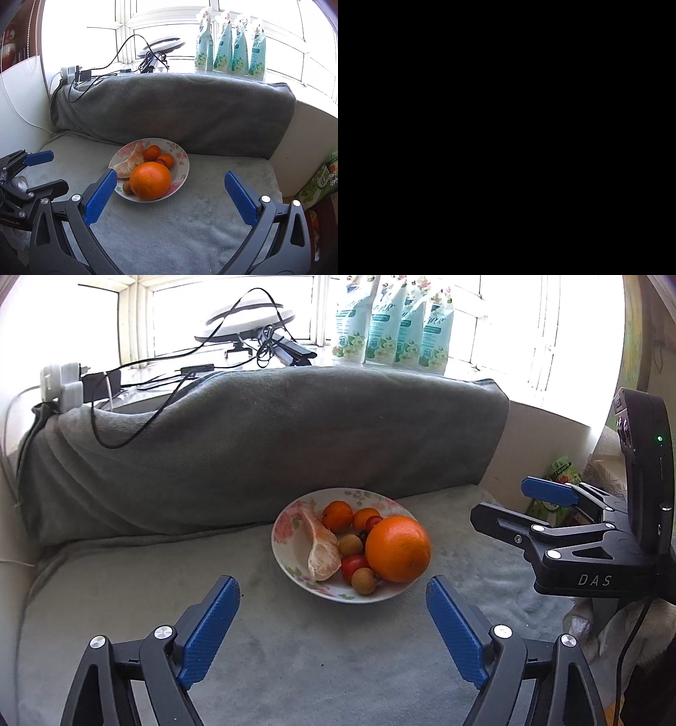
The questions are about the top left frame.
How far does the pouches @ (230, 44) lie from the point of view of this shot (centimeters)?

29.6 cm

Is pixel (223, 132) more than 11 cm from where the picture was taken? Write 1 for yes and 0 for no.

1

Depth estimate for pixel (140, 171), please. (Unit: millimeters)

190 mm

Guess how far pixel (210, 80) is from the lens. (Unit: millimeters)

225 mm

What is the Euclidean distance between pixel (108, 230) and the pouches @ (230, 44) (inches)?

21.7 in

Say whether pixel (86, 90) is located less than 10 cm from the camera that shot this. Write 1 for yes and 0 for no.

0

